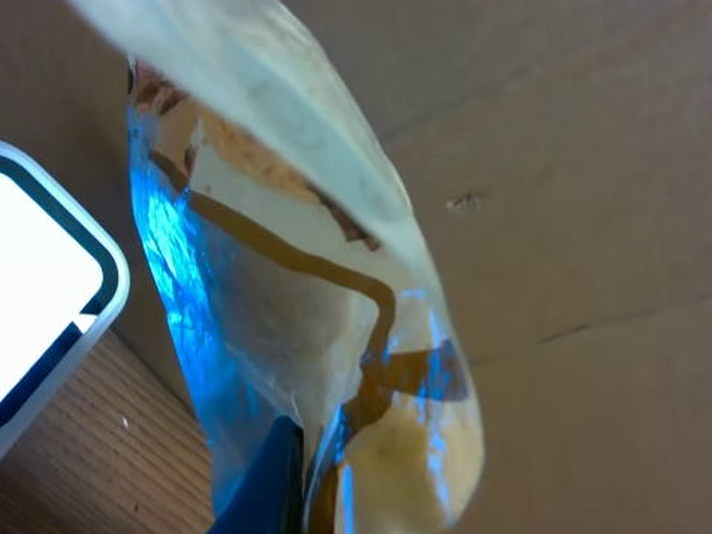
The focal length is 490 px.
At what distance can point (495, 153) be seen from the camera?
0.756 feet

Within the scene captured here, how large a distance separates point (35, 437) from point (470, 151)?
0.831 ft

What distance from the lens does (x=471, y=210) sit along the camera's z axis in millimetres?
246

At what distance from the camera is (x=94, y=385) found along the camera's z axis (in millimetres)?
270

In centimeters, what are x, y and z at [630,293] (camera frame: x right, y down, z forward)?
(14.5, 1.4, 26.3)

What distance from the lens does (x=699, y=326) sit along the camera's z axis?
0.269 m

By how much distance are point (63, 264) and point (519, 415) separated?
27.4cm

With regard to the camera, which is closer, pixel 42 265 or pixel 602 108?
pixel 42 265

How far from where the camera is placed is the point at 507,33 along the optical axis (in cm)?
20.5

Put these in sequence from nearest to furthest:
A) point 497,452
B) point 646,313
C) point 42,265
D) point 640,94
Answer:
point 42,265, point 640,94, point 646,313, point 497,452

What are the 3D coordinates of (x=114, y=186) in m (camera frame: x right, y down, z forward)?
(-0.128, -0.043, 0.249)

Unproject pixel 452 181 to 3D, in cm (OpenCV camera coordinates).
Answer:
(4.7, -4.2, 24.0)

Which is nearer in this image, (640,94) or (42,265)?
(42,265)

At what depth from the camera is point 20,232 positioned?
175 mm

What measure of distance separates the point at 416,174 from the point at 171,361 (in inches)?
7.74

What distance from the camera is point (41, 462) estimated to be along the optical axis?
0.745 ft

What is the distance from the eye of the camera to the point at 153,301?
28.5cm

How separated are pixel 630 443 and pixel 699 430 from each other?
0.039 meters

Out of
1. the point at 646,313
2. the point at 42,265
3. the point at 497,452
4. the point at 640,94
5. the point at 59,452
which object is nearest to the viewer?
the point at 42,265

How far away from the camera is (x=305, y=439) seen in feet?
0.262

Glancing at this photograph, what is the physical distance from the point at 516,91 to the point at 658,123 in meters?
0.063

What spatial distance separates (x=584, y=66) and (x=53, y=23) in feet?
0.781

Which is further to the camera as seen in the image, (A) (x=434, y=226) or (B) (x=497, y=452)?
(B) (x=497, y=452)
